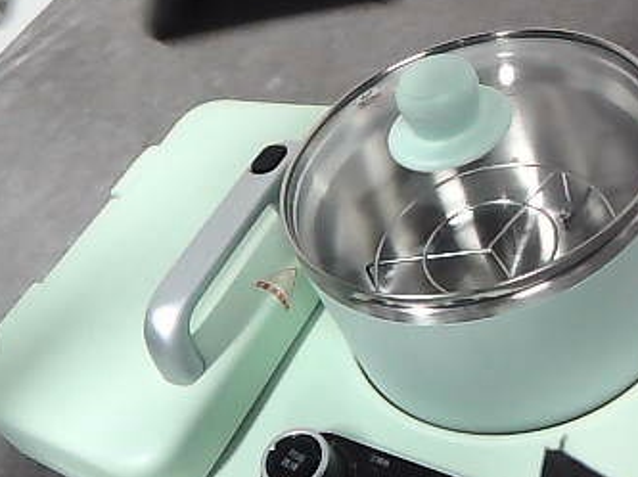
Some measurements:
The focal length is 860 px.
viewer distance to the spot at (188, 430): 0.395 metres.
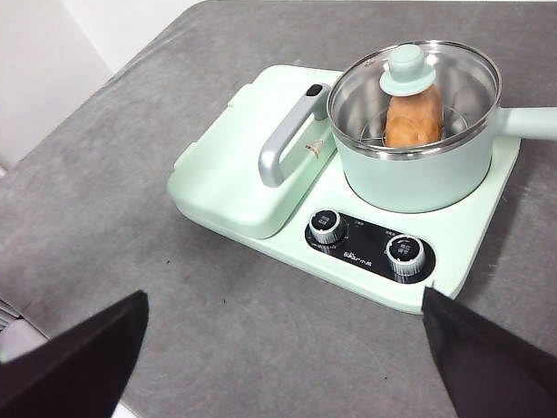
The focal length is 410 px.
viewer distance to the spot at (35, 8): 1.315 metres.
